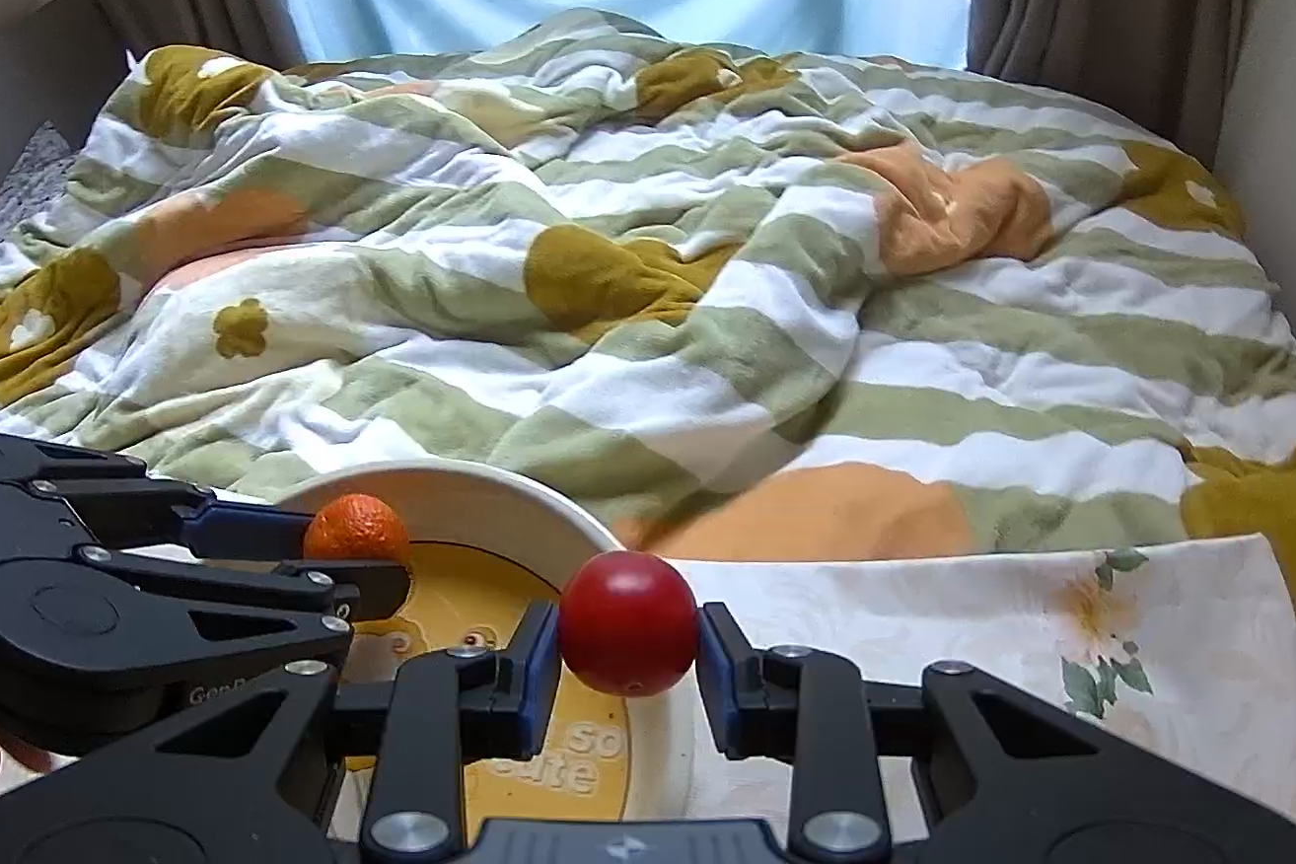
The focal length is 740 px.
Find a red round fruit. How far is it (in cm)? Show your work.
Position in the image: (628, 622)
Edge pixels: (629, 552), (629, 697)
Apparent size = 697 - 552 = 145 px
Actual size ≈ 2.7 cm
Distance = focal length * actual size / apparent size = 740 * 2.7 / 145 = 13.8 cm
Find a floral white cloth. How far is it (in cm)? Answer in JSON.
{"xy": [958, 628], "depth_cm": 22.8}
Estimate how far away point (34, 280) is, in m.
0.742
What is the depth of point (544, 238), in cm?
61.6
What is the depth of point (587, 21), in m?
1.022
